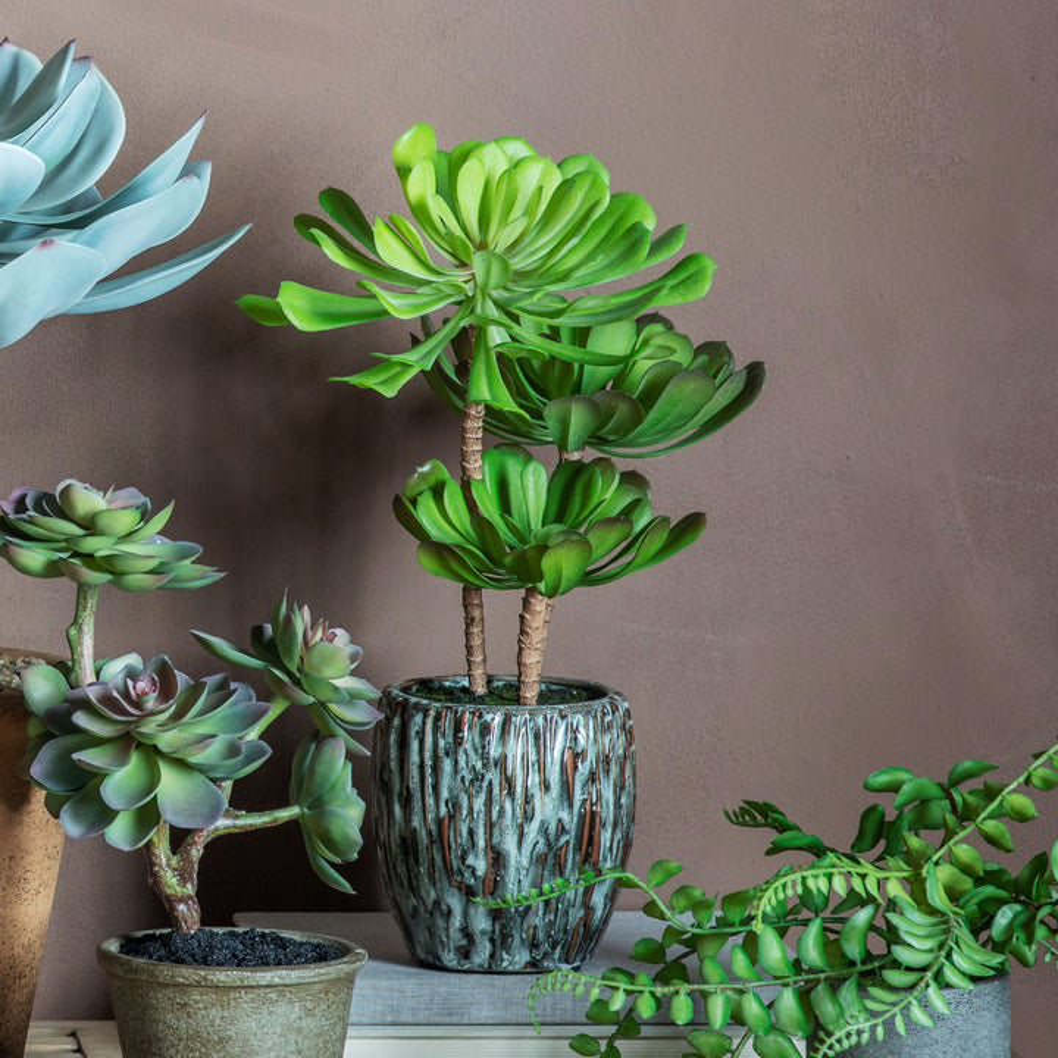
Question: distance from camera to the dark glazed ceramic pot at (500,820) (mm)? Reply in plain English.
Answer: The dark glazed ceramic pot at (500,820) appears at a camera distance of 1030 mm.

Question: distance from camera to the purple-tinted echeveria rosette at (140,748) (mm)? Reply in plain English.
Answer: The purple-tinted echeveria rosette at (140,748) appears at a camera distance of 924 mm.

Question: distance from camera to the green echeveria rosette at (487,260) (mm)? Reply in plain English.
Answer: The green echeveria rosette at (487,260) appears at a camera distance of 1006 mm.

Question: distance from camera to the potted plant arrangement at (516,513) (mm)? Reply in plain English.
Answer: The potted plant arrangement at (516,513) appears at a camera distance of 1067 mm.

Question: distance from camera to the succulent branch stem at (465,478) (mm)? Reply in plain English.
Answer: The succulent branch stem at (465,478) appears at a camera distance of 1076 mm.

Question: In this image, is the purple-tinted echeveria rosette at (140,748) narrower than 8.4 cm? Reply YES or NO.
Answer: NO

